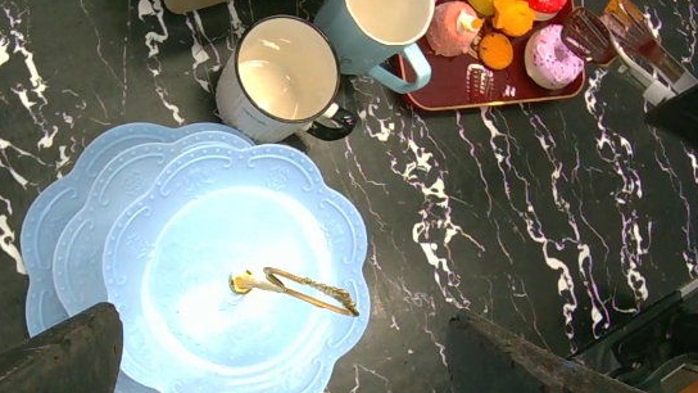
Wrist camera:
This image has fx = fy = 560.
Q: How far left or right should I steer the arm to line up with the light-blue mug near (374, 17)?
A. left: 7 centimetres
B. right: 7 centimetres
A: B
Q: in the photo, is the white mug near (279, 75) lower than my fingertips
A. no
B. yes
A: A
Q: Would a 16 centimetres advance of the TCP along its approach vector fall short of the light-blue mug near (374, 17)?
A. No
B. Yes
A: B
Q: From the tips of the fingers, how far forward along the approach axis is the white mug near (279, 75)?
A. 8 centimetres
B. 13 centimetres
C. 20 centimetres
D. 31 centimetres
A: D
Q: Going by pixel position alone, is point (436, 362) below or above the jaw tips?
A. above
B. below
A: B
